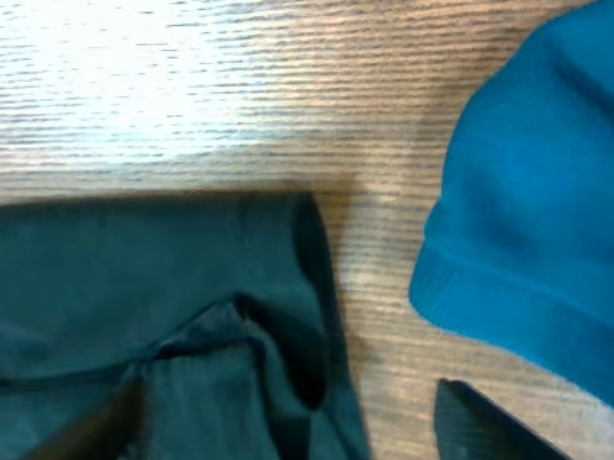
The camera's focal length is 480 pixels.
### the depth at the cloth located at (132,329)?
0.166 m or so.

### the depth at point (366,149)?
0.124 m or so.

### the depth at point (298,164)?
0.131 m or so.

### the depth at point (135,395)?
0.084 m or so.

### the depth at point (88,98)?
0.142 m or so.

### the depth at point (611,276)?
0.108 m or so.

